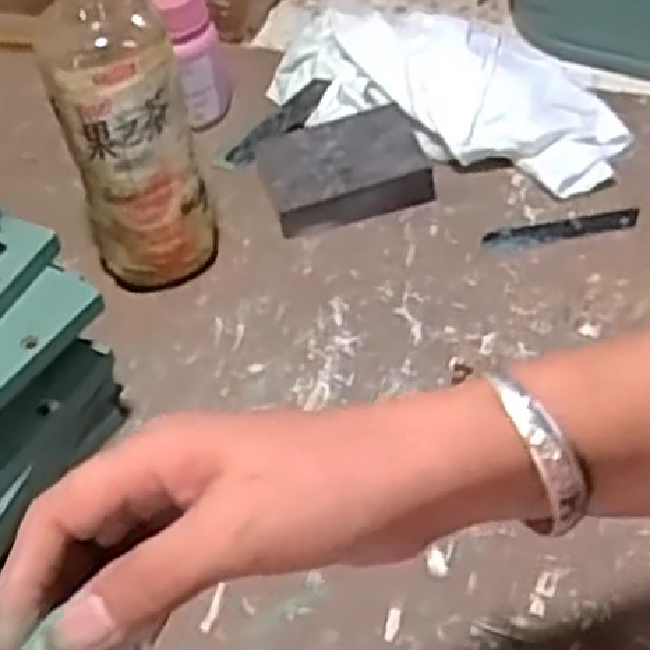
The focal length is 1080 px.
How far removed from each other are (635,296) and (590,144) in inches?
5.22

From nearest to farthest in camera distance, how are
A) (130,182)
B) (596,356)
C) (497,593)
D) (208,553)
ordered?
(208,553), (596,356), (497,593), (130,182)

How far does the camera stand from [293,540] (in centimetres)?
30.7

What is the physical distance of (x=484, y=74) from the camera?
27.72 inches

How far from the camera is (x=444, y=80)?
0.708m

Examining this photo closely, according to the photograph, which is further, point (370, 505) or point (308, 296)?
point (308, 296)

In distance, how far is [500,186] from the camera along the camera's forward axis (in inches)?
27.22

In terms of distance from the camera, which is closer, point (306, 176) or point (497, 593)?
point (497, 593)

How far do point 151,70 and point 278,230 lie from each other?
0.152 meters

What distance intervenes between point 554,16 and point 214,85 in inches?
10.22

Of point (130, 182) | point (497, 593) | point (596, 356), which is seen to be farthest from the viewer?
point (130, 182)

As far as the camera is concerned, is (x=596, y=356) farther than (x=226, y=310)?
No

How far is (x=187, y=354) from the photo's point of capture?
1.992ft

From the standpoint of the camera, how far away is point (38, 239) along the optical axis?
1.716ft

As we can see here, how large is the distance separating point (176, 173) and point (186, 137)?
21mm

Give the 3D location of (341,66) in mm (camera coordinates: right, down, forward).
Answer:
(11, -180, 746)

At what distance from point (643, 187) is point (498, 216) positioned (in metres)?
0.092

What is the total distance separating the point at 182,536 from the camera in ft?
0.990

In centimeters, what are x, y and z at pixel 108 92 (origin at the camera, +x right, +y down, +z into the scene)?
(-11.1, -11.9, 54.8)

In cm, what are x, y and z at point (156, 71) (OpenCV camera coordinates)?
(-8.7, -13.1, 55.6)

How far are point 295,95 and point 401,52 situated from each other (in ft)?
0.277

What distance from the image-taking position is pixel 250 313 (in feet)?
2.064

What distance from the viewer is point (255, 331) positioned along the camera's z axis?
0.618 meters
